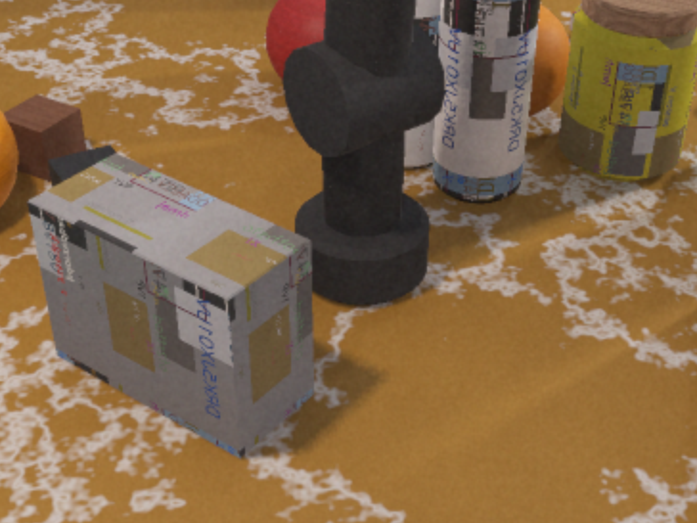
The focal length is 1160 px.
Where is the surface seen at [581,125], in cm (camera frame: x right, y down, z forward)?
(13.7, -8.0, 67.6)

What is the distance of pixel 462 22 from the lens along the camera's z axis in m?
0.603

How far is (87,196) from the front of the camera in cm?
51.0

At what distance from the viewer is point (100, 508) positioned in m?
0.483

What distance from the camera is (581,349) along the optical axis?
563 mm

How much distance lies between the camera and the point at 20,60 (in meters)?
0.806

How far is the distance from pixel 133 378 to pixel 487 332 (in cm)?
17.2

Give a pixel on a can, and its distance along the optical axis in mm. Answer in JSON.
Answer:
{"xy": [485, 73], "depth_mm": 614}

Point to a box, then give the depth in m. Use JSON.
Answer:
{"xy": [179, 299], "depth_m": 0.474}

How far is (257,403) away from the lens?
0.499 metres

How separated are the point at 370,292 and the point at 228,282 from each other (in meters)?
0.133

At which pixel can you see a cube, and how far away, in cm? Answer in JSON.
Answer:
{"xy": [44, 133], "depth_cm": 66.7}

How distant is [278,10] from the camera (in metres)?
0.734

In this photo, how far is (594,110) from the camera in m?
0.664

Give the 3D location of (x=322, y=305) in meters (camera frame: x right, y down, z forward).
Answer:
(-0.013, 0.022, 0.591)
